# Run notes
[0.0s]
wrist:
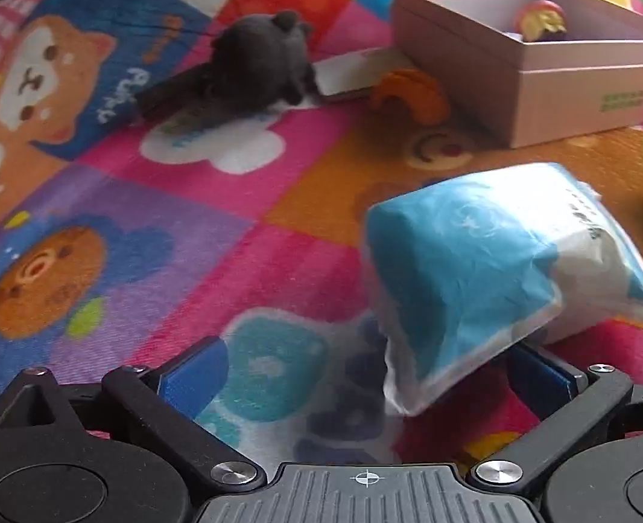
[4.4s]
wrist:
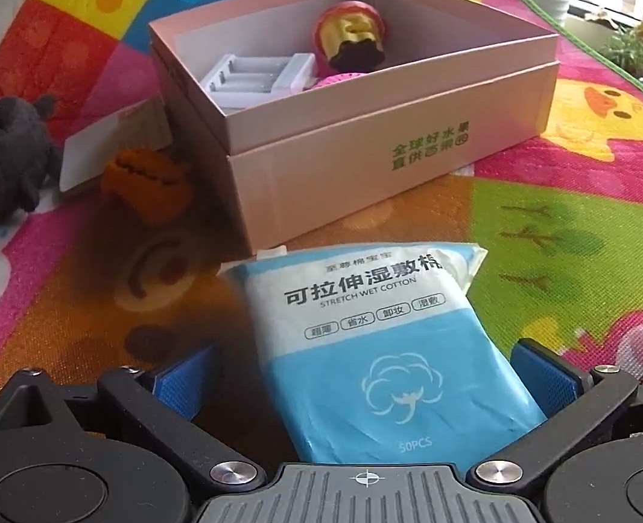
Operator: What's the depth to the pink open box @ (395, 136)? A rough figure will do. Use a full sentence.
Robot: Seen from the camera, the pink open box @ (395, 136) lies at a depth of 0.19m.
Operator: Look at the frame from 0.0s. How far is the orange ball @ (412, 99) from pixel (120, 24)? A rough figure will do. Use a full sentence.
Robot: The vector from the orange ball @ (412, 99) to pixel (120, 24) has a length of 0.30m.
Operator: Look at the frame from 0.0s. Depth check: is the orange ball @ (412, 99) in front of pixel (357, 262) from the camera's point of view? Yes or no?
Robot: No.
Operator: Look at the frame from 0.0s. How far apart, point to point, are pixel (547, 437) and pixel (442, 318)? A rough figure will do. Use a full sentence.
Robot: Measured in 3D, the distance from pixel (547, 437) to pixel (442, 318) is 0.05m.
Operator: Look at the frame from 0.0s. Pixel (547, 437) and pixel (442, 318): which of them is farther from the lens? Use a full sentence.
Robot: Of the pair pixel (547, 437) and pixel (442, 318), the one farther out is pixel (442, 318).
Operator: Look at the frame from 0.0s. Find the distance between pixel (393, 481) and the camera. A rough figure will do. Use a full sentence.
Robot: The depth at pixel (393, 481) is 0.06m.
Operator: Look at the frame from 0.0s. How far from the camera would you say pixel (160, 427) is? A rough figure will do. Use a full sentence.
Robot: Pixel (160, 427) lies at roughly 0.08m from the camera.
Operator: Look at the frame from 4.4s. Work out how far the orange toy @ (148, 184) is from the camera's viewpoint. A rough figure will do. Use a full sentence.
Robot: The z-distance from the camera to the orange toy @ (148, 184) is 0.21m.
